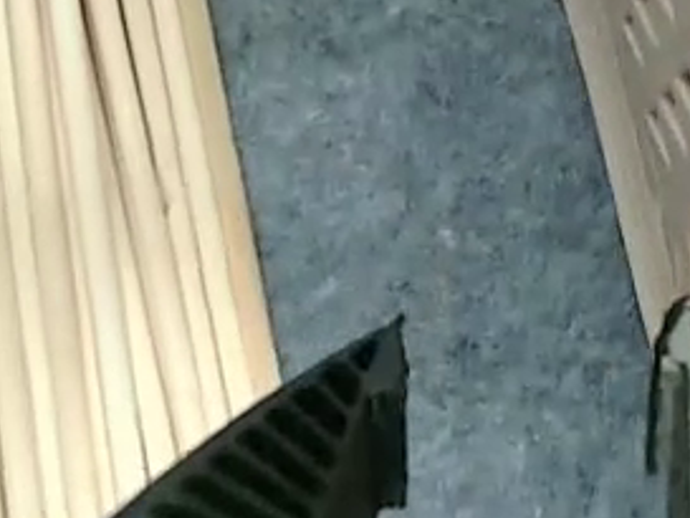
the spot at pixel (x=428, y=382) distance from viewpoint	22.1cm
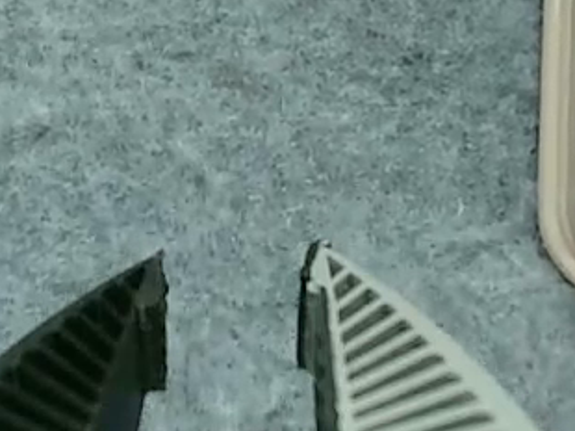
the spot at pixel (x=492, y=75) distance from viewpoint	18.9cm
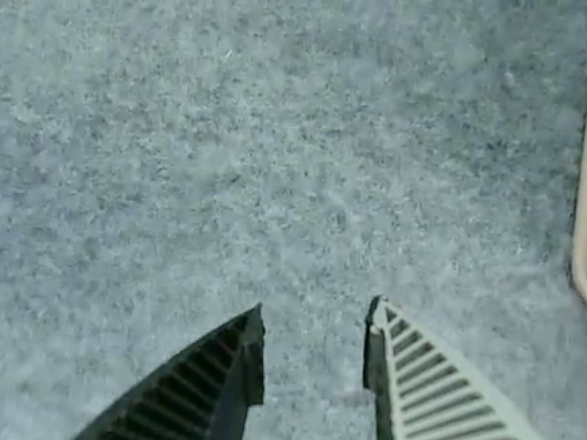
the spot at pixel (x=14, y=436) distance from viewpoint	18.3cm
